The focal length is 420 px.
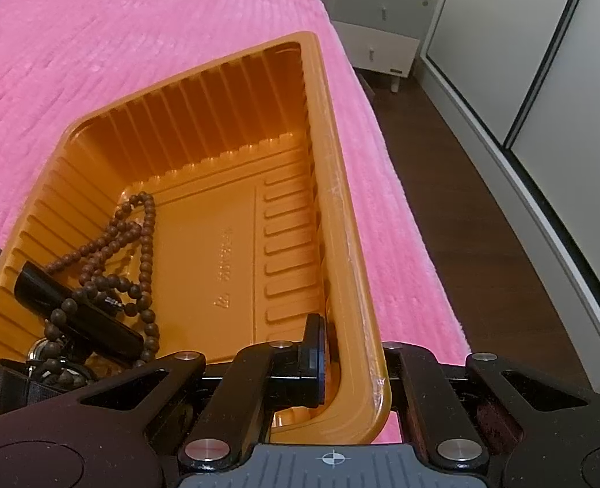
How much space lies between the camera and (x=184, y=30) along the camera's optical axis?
0.587m

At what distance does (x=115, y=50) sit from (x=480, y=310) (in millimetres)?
964

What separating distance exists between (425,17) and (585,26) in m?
0.755

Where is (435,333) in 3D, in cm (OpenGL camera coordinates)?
(9.1, -6.1, -27.8)

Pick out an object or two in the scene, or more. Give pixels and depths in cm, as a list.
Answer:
- orange tray (334, 147): 17.3 cm
- wooden floor (478, 228): 122.4 cm
- nightstand (380, 21): 154.1 cm

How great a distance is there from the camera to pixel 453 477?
0.048 m

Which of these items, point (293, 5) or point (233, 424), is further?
point (293, 5)

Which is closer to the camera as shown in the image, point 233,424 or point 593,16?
point 233,424

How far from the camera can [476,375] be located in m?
0.079

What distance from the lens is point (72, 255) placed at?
0.809ft

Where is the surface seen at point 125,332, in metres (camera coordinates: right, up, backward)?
(-0.085, -0.044, -0.195)

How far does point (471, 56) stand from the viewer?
1527 millimetres

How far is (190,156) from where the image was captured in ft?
1.019

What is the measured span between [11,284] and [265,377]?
193 millimetres

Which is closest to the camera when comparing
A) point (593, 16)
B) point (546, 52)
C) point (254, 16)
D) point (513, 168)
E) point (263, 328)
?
point (263, 328)

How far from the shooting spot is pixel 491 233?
1217mm

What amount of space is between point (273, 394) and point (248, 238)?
156 mm

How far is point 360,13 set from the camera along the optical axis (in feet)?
4.980
